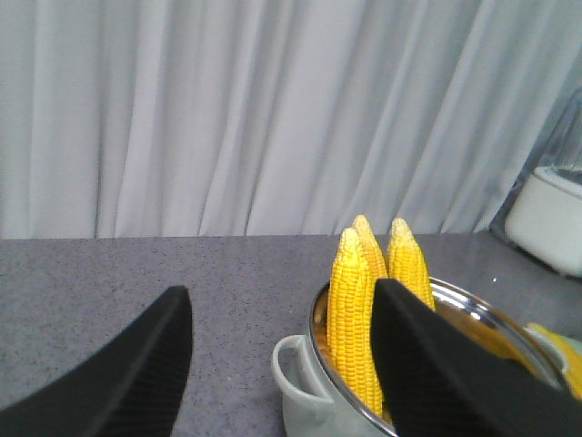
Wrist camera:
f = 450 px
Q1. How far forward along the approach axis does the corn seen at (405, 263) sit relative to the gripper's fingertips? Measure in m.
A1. approximately 0.321 m

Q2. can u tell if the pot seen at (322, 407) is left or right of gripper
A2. right

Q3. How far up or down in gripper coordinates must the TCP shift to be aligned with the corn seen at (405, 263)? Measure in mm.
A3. down: 169 mm

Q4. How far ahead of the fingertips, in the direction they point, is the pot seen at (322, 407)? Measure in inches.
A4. approximately 6.7 in

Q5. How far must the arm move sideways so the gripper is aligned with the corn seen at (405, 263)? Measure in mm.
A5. right: 140 mm

